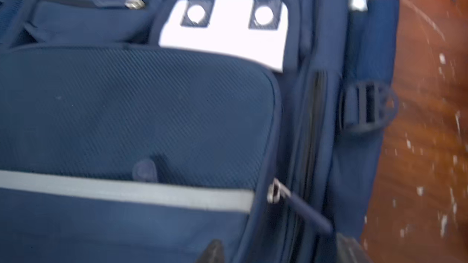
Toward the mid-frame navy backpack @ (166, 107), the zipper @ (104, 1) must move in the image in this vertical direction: down.
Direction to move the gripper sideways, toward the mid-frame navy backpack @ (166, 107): left.
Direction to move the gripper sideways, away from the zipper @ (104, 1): right.
